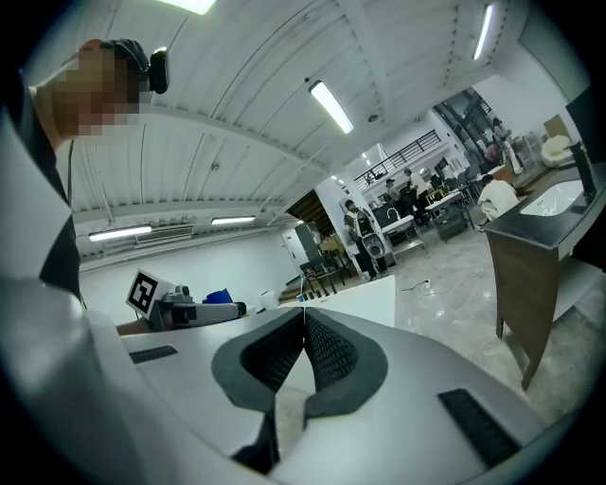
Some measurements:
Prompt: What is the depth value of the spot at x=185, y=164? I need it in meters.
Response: 1.585 m.

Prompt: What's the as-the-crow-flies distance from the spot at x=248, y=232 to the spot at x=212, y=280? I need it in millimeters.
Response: 1878 mm.

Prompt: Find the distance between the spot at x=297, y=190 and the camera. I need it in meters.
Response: 4.030 m.

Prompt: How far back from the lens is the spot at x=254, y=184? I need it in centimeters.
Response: 296.9 cm.

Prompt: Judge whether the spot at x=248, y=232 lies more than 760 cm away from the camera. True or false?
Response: False.

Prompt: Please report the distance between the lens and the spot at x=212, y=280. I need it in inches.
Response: 135.6 in.

